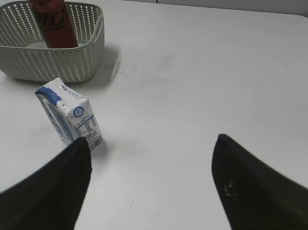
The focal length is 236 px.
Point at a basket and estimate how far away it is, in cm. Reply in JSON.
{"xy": [58, 59], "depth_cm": 37.8}
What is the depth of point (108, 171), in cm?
33.4
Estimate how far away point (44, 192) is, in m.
0.073
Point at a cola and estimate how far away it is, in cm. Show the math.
Position in the image: (55, 24)
Edges: (39, 27), (69, 18)
Apparent size = sqrt((69 - 39)^2 + (27 - 18)^2) = 31 px
Real size ≈ 5.2 cm
Distance from the camera = focal length * real size / apparent size = 236 * 5.2 / 31 = 39.6 cm
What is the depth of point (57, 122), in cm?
31.9
